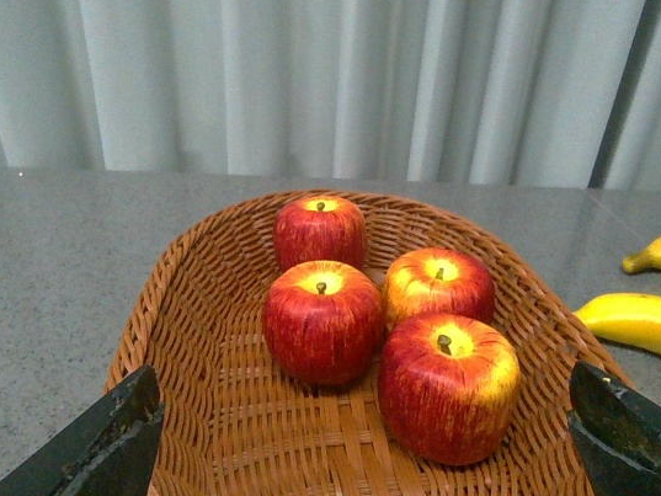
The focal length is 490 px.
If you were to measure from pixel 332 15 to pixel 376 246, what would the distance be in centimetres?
32.6

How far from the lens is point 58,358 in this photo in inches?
12.58

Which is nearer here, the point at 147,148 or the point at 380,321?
the point at 380,321

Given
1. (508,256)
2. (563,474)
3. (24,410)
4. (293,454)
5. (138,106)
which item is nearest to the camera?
(563,474)

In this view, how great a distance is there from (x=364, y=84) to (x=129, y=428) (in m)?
0.58

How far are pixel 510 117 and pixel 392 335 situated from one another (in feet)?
1.54

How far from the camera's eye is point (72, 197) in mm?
570

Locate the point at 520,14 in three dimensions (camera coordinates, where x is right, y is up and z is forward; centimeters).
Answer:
(21.4, 26.4, 57.1)

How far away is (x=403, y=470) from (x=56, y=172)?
60.9 centimetres

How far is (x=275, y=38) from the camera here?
23.40 inches

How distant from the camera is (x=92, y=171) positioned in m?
0.65

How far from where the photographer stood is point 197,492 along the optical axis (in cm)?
20.9

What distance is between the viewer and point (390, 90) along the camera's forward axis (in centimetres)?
64.0

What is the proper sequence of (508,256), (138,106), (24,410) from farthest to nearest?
1. (138,106)
2. (508,256)
3. (24,410)

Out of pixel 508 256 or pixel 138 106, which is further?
pixel 138 106

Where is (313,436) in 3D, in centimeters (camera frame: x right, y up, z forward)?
(-0.9, -10.0, 25.6)

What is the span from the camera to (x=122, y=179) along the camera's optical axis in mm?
633

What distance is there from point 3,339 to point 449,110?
543 millimetres

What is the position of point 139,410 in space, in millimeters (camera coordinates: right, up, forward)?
(-33, -28, 83)

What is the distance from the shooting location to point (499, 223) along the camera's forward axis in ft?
1.83

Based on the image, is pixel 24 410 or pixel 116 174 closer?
pixel 24 410

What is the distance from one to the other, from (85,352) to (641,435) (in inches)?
13.06

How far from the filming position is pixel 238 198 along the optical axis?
58.6 centimetres
